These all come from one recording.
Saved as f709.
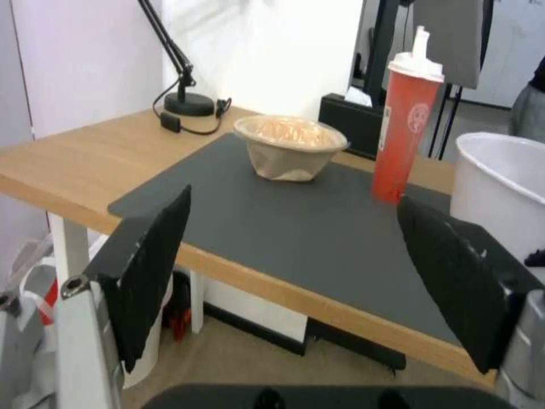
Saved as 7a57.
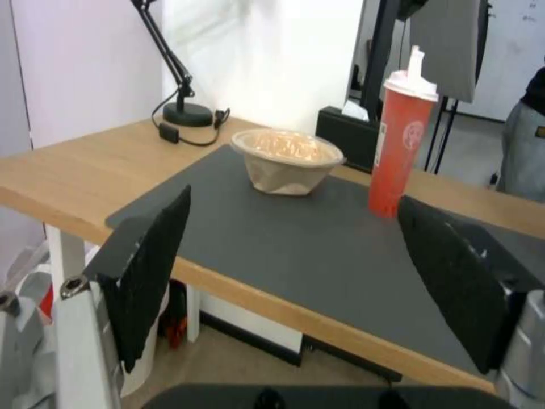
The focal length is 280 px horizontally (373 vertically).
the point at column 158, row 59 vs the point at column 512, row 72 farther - the point at column 512, row 72
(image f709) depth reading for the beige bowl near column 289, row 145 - 44.0 cm
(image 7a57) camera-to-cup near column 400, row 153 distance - 46.9 cm
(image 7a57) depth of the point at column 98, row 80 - 94.1 cm
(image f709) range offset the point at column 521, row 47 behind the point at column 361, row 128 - 163.9 cm
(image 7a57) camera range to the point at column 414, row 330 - 29.4 cm
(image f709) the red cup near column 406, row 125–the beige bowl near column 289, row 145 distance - 20.0 cm
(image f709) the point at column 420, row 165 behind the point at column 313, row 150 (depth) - 30.2 cm
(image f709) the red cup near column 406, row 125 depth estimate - 45.5 cm
